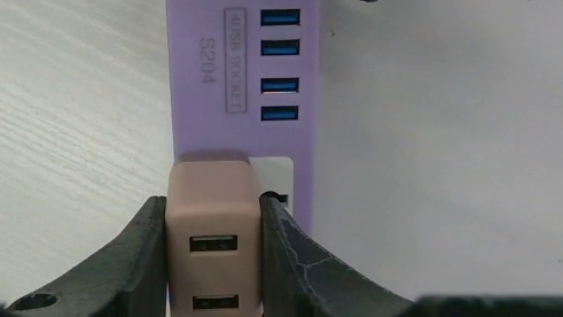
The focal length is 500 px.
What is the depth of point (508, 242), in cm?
23.4
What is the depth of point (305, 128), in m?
0.17
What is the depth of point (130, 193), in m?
0.23
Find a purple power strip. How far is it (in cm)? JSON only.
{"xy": [220, 4], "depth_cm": 15.5}
